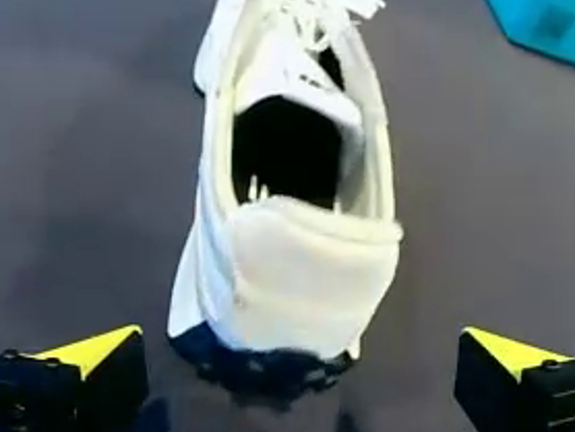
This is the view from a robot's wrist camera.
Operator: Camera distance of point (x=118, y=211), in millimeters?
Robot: 228 mm from the camera.
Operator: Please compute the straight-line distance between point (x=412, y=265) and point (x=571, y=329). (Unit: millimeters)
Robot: It's about 125 mm.
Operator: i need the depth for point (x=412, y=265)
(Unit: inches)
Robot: Around 9.6 in.
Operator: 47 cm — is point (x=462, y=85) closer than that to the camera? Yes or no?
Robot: yes
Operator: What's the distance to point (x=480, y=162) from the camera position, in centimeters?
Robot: About 29.4 cm from the camera.
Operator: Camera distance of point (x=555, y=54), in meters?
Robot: I'd estimate 0.394 m.
